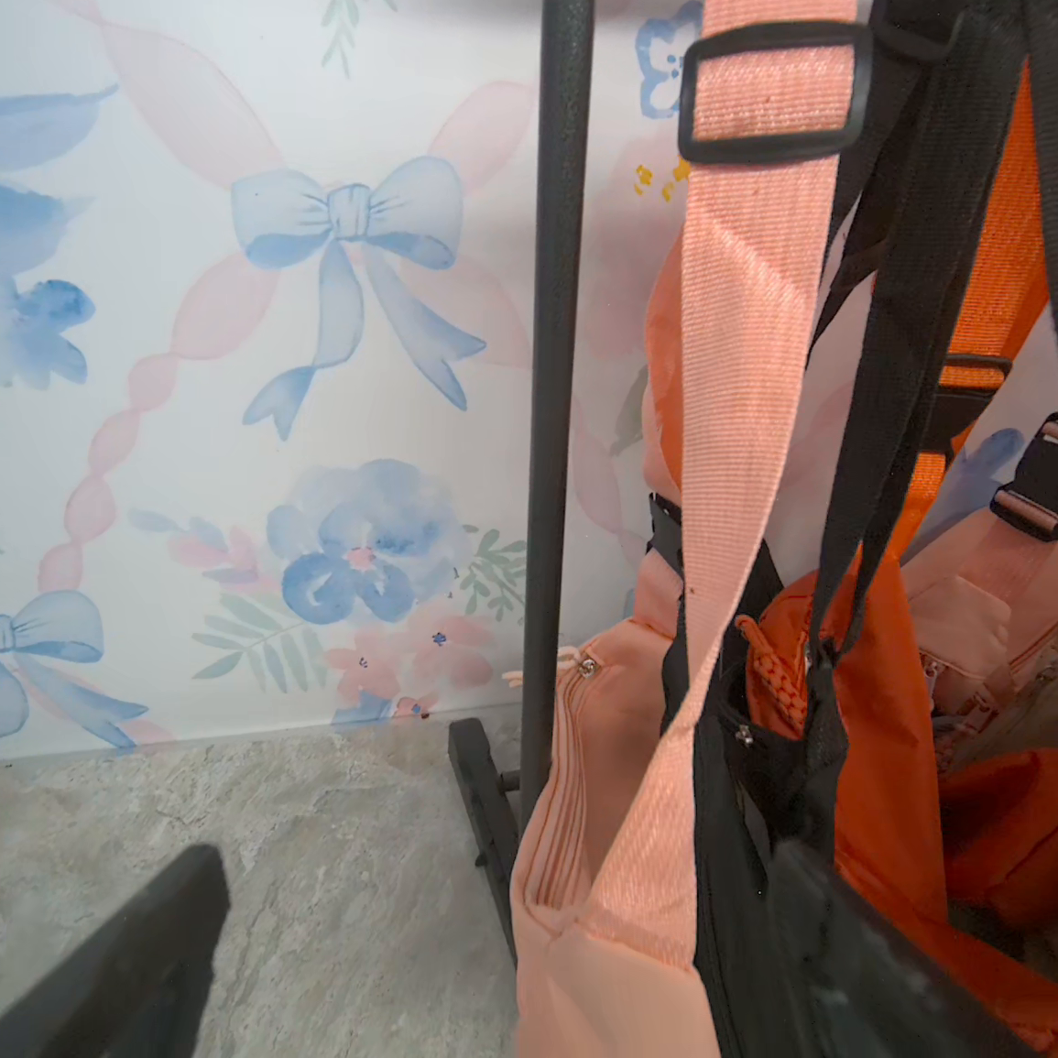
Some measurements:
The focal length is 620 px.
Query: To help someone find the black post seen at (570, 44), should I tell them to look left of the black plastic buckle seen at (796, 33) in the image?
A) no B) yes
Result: B)
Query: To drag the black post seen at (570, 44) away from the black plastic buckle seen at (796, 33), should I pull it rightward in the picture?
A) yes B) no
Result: B)
